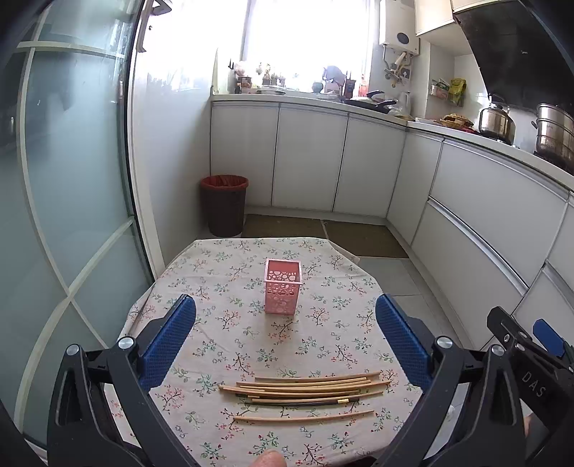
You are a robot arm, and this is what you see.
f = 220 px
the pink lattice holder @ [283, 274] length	5 in.
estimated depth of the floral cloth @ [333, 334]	17 in.
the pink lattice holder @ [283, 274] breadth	3 in.
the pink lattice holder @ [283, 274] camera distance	19 in.
